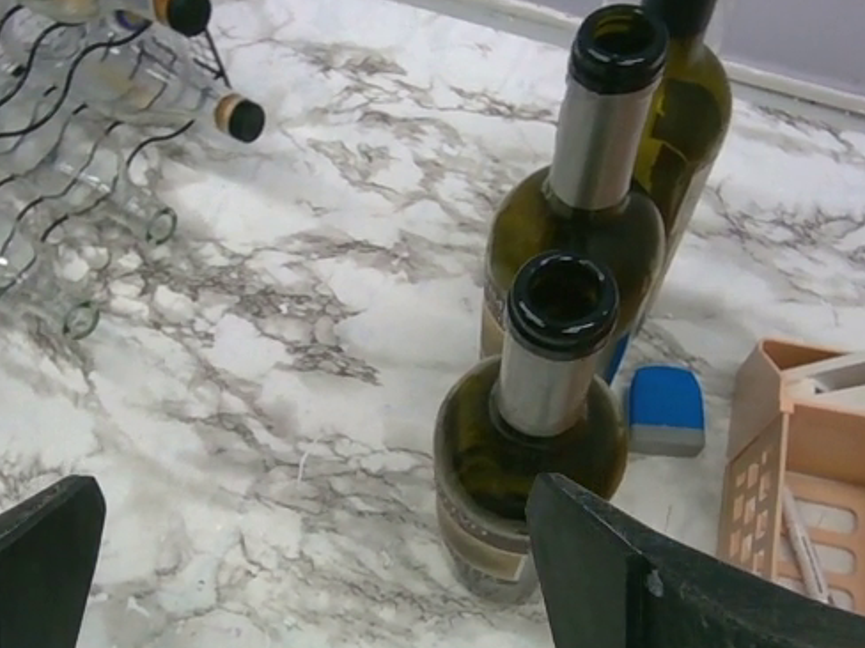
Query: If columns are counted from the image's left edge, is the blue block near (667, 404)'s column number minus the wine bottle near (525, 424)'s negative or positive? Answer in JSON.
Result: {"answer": "positive"}
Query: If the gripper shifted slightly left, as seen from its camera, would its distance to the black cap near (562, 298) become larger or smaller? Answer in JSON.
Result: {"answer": "larger"}
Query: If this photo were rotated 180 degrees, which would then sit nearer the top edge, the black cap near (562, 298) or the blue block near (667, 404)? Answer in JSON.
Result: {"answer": "the blue block"}
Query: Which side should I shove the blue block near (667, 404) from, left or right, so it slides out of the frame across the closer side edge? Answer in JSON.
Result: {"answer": "left"}
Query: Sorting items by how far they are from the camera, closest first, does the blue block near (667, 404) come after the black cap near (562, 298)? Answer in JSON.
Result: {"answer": "yes"}
